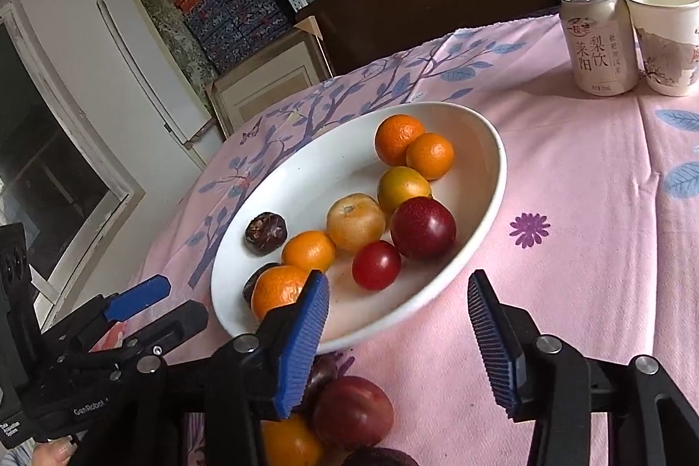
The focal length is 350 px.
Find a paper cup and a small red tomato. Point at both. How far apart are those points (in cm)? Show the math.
Paper cup: pixel (670, 39), depth ≈ 18.0 cm
Small red tomato: pixel (376, 264), depth ≈ 19.7 cm
Difference across the image ≈ 26.5 cm
Depth difference = 19.7 - 18.0 = 1.7 cm
Straight-line distance = √(difference across the image² + depth difference²) = √(26.5² + 1.7²) = 26.6 cm
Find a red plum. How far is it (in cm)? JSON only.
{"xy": [353, 412], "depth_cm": 13.1}
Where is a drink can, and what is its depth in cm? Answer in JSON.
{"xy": [599, 45], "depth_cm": 22.7}
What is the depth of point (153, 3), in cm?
111.0
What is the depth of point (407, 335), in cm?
18.8
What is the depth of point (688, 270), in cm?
12.8
